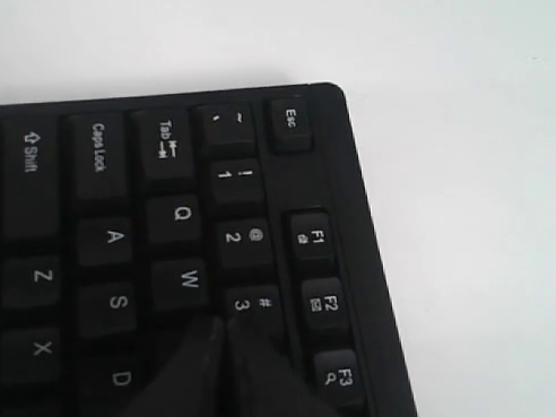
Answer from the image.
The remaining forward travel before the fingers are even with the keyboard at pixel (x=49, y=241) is 0.04 metres.
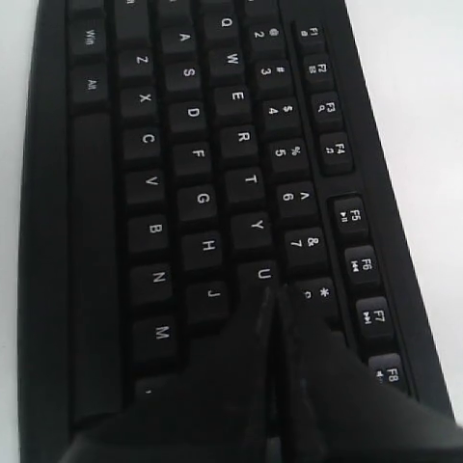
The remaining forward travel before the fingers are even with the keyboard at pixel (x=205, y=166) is 0.08 metres.
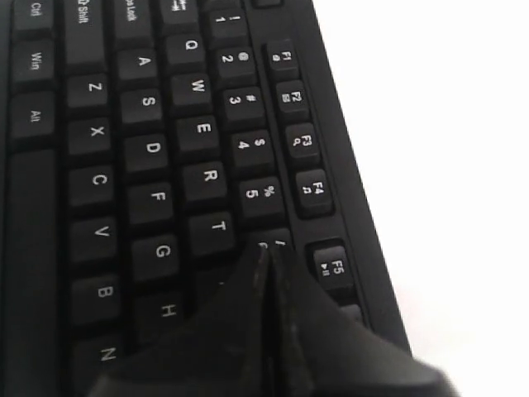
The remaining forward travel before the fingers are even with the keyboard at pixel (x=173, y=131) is 0.05 metres.
